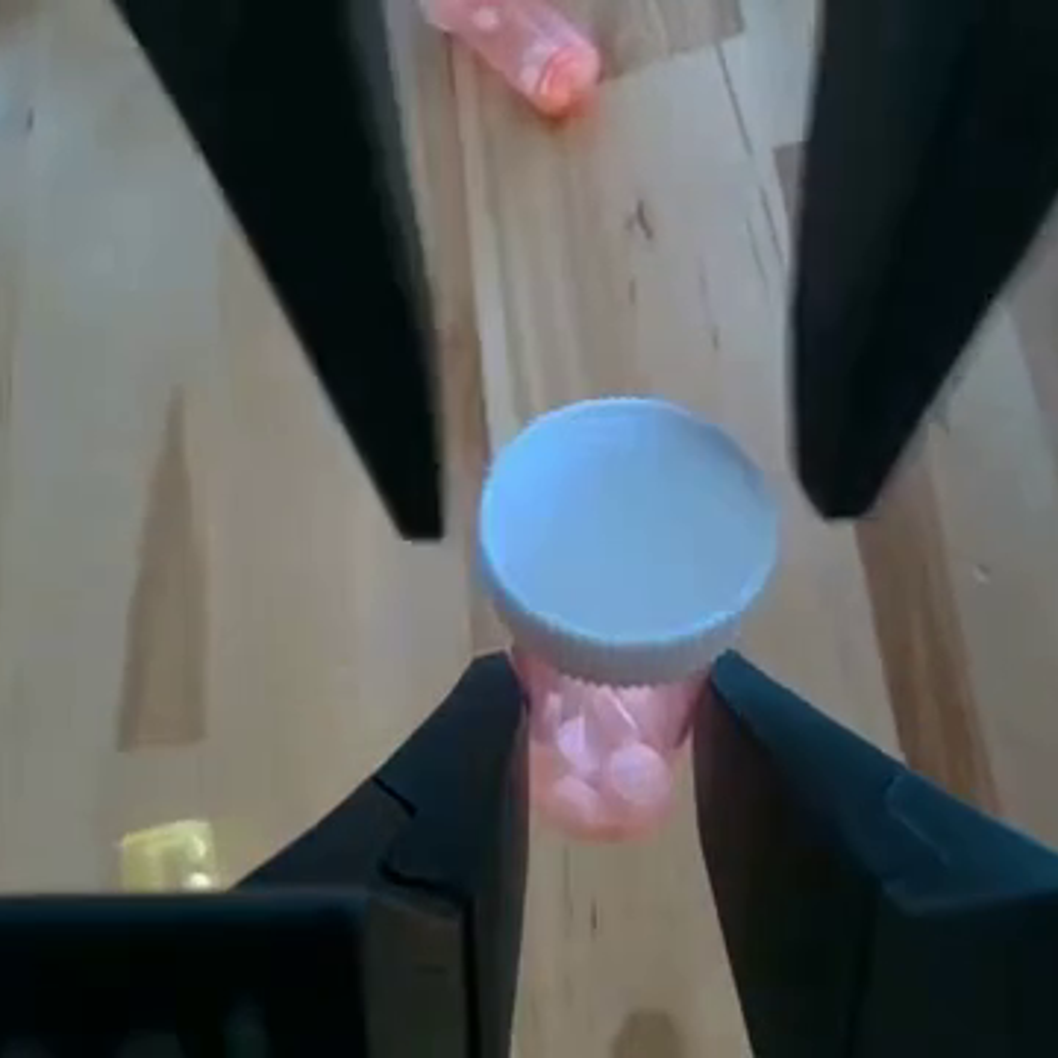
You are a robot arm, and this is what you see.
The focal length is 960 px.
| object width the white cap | 24 millimetres. |
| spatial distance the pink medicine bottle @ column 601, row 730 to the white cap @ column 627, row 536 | 28 millimetres. |
